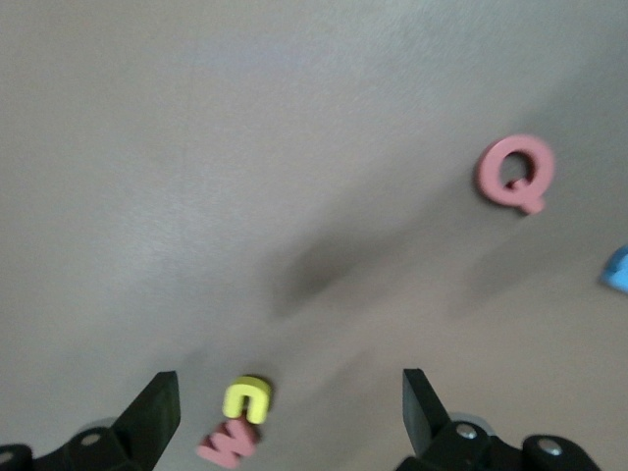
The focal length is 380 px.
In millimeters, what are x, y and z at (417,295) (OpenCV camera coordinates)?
(54, 31, 201)

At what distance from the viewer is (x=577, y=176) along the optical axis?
0.182 meters

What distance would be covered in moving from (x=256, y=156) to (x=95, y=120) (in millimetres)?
85

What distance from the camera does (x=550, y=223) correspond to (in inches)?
7.39

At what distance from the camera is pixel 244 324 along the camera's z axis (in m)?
0.211

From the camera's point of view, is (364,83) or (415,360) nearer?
(364,83)

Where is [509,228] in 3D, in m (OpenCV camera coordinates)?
(0.097, -0.004, 0.190)

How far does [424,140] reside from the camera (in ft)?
0.602

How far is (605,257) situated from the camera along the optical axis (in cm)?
18.9

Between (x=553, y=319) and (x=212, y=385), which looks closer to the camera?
(x=553, y=319)

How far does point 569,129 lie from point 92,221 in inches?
9.67

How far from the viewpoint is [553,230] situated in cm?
18.8

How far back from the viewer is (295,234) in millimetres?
198

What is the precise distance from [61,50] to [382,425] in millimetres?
262

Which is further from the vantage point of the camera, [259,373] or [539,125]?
[259,373]

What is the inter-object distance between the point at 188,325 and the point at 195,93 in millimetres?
124

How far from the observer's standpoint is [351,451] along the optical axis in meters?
0.225

